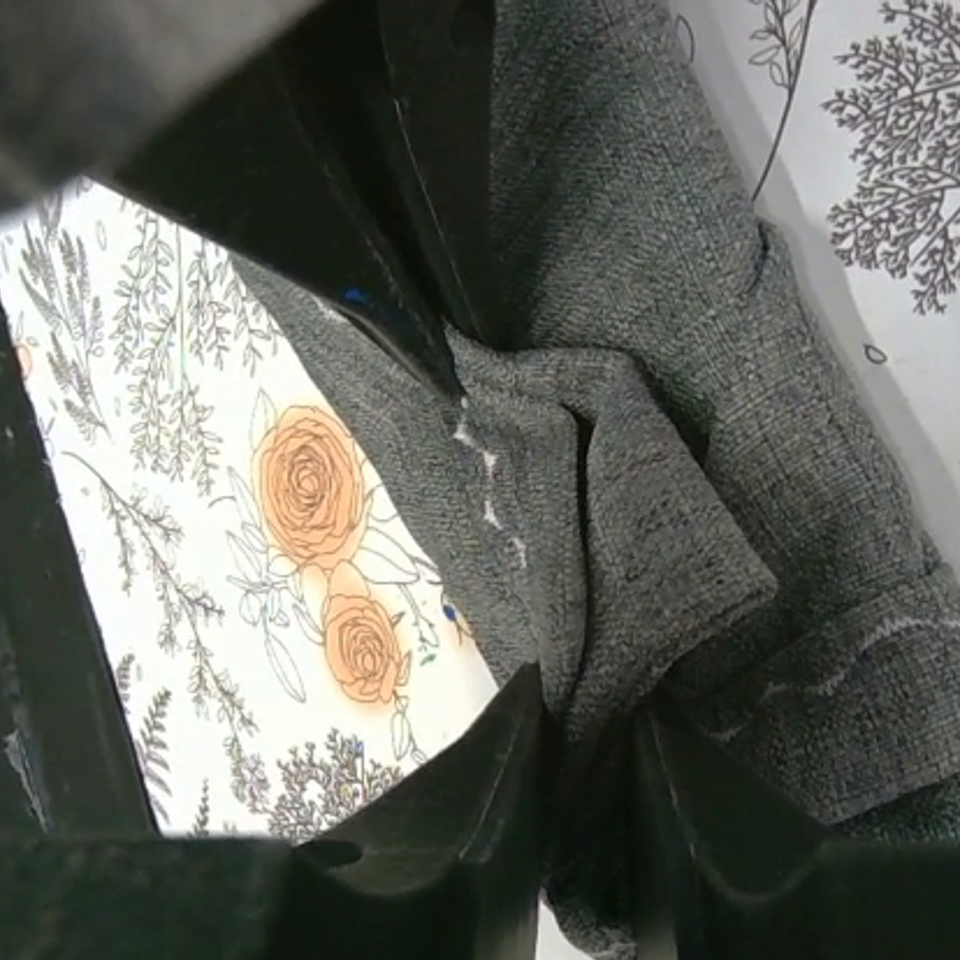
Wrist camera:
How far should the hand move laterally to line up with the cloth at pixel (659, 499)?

Best guess: 1.0 cm to the right.

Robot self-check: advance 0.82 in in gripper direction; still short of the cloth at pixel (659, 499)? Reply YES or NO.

NO

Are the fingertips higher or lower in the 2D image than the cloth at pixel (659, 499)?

The fingertips are lower in the 2D image.

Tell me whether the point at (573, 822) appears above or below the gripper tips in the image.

The point at (573, 822) appears below the gripper tips in the image.

